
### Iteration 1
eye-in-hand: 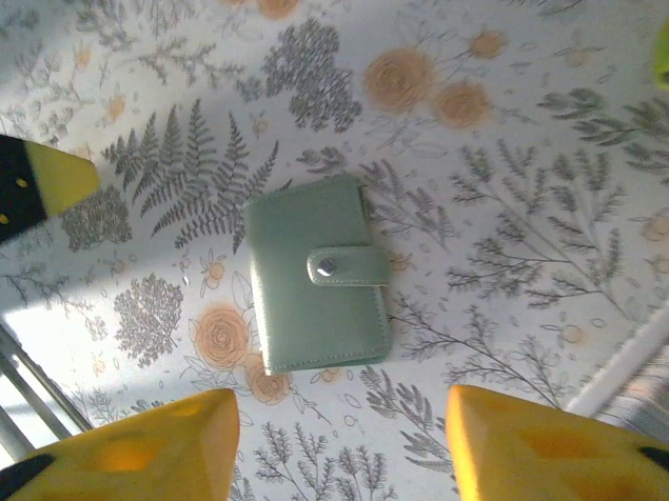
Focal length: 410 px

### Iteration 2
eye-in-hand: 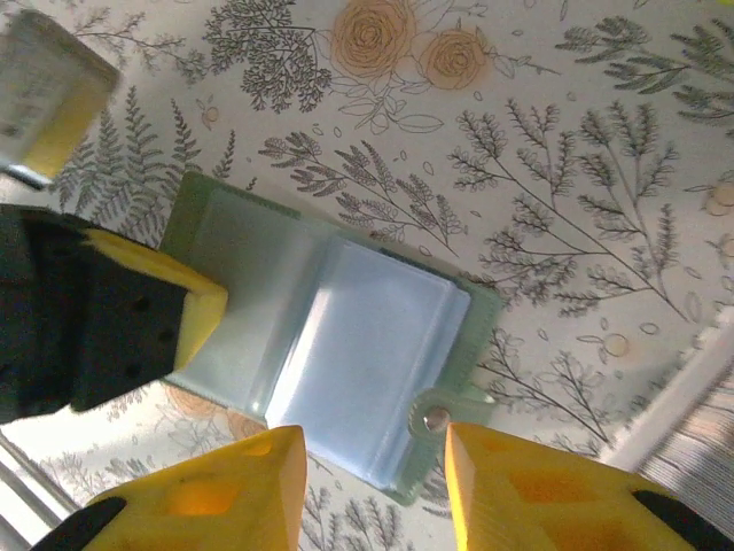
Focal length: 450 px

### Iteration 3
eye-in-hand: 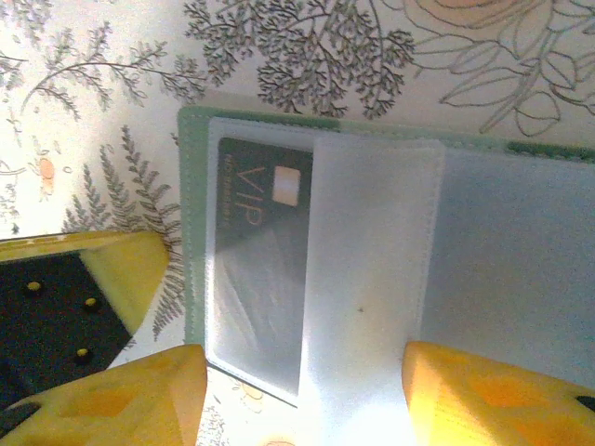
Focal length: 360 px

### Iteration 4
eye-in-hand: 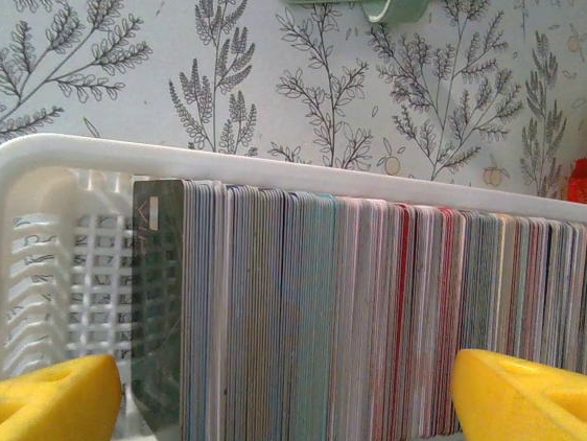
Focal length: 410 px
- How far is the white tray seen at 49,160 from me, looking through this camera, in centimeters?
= 11
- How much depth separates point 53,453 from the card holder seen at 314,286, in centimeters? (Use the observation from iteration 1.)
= 17
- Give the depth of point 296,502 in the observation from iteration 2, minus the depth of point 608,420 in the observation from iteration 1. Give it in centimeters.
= -7
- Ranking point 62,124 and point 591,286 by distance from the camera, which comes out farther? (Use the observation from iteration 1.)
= point 62,124
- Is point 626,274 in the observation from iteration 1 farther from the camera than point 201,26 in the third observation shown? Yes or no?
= Yes
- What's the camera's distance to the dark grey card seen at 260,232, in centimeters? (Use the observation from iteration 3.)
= 12
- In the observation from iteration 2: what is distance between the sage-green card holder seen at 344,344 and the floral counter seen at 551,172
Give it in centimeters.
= 11
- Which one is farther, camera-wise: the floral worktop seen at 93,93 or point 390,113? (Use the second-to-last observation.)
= floral worktop seen at 93,93
